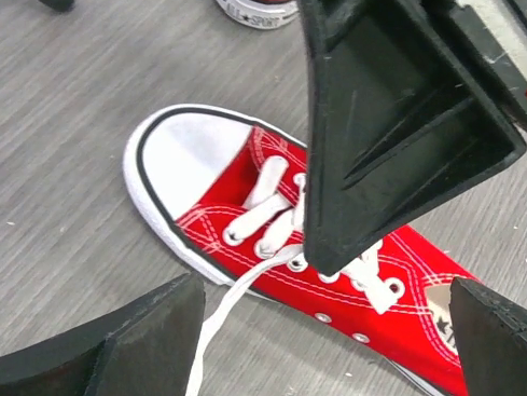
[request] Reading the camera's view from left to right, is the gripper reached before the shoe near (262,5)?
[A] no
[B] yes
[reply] [A] no
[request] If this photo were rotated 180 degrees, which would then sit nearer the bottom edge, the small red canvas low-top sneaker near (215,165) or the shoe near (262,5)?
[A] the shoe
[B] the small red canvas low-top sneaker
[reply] [A] the shoe
